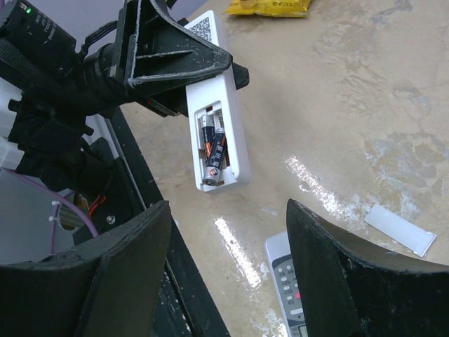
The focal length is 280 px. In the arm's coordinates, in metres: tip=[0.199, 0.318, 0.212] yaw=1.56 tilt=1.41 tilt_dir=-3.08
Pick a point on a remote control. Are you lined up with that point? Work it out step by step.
Remote control: at (276, 245)
Going straight down, the gripper lands at: (297, 268)
Gap right in the picture: about -0.017 m
Gap up in the picture: about 0.025 m
Picture right, in the arm's axes = (cos(yaw), sin(yaw)) = (cos(1.56), sin(1.56)) = (0.011, 1.000)
Picture up, in the arm's axes = (-sin(yaw), cos(yaw)) = (-1.000, 0.011)
Move = gap right * picture right + gap up * picture up = -0.017 * (0.011, 1.000) + 0.025 * (-1.000, 0.011) = (-0.025, -0.017) m
Target = tip + move = (0.199, 0.318) + (-0.025, -0.017) = (0.174, 0.301) m
Length of the move = sqrt((-0.025)^2 + (-0.017)^2) = 0.030 m
Lined up (within 0.02 m)? 0.030 >= 0.02, so no
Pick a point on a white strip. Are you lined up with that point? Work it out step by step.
White strip: at (390, 224)
Going straight down, the gripper lands at: (297, 268)
Gap right in the picture: about 0.103 m
Gap up in the picture: about 0.037 m
Picture right, in the arm's axes = (cos(yaw), sin(yaw)) = (cos(1.56), sin(1.56)) = (0.011, 1.000)
Picture up, in the arm's axes = (-sin(yaw), cos(yaw)) = (-1.000, 0.011)
Move = gap right * picture right + gap up * picture up = 0.103 * (0.011, 1.000) + 0.037 * (-1.000, 0.011) = (-0.036, 0.103) m
Target = tip + move = (0.199, 0.318) + (-0.036, 0.103) = (0.163, 0.421) m
Length of the move = sqrt((-0.036)^2 + 0.103^2) = 0.109 m
Lined up (within 0.02 m)? 0.109 >= 0.02, so no
